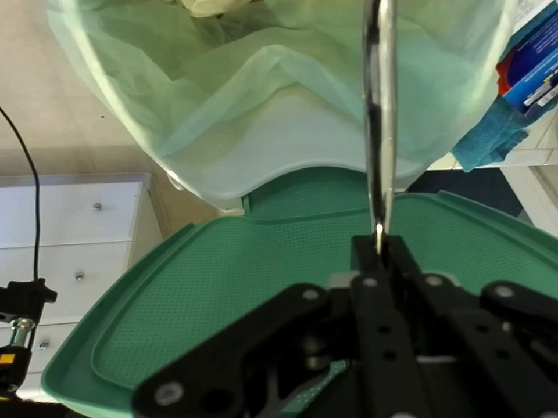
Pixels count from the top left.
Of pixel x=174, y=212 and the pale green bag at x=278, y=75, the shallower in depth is the pale green bag at x=278, y=75.
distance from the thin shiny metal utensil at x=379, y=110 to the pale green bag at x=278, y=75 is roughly 20.5cm
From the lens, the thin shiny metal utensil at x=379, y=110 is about 14.3cm away.
